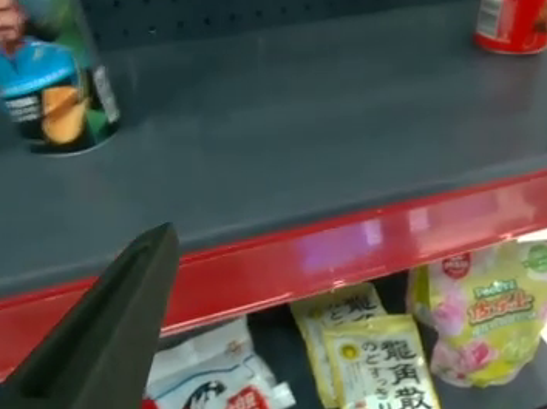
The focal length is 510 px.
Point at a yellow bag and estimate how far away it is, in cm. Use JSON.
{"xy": [382, 381], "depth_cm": 65.5}
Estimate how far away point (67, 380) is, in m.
0.08
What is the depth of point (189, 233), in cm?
26.9
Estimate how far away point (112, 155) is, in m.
0.33
